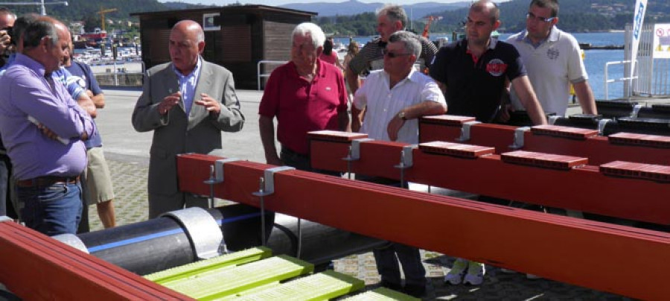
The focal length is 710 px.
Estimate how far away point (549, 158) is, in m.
2.73
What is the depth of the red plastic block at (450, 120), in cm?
393.9
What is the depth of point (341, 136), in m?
3.64
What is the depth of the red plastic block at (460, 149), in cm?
300.7
